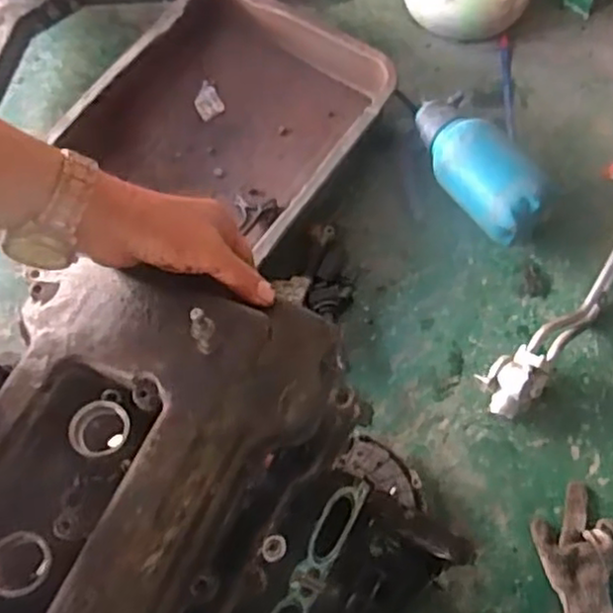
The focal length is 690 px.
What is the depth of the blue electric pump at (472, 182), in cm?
114.8
